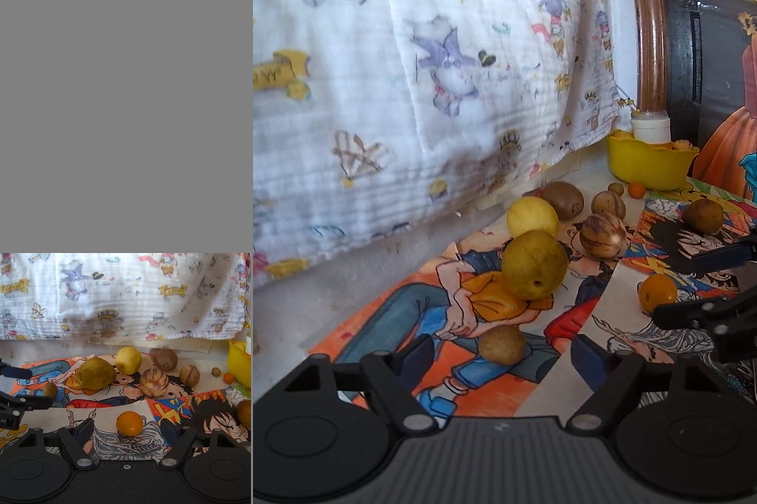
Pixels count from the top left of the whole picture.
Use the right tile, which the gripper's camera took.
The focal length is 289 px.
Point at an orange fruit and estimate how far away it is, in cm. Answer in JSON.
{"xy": [657, 293], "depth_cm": 20.8}
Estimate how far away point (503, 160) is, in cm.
23.9
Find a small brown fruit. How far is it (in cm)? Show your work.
Pixel: (502, 344)
Endpoints: (477, 346), (527, 346)
Size in the image = 527 - 477 = 50 px
Real size ≈ 3.1 cm
Distance from the camera = focal length * real size / size in the image = 289 * 3.1 / 50 = 17.9 cm
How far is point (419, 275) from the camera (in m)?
0.258
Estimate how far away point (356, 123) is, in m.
0.131
